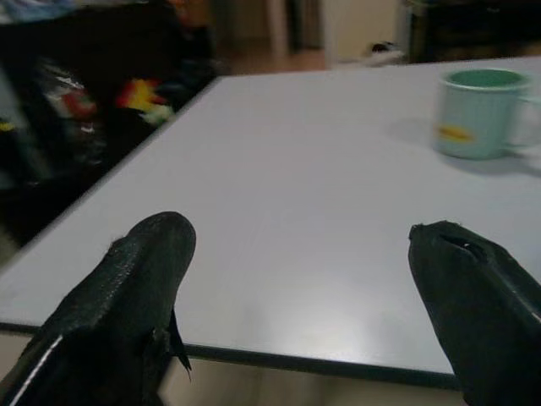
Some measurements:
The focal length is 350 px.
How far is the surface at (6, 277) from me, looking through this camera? The estimated depth of the surface at (6, 277) from the camera is 32.6 cm.
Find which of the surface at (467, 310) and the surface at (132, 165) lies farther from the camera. Seen from the camera, of the surface at (467, 310) and the surface at (132, 165) the further one is the surface at (132, 165).
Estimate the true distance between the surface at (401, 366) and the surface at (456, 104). The distance from the surface at (401, 366) to the surface at (456, 104) is 28.9 cm.
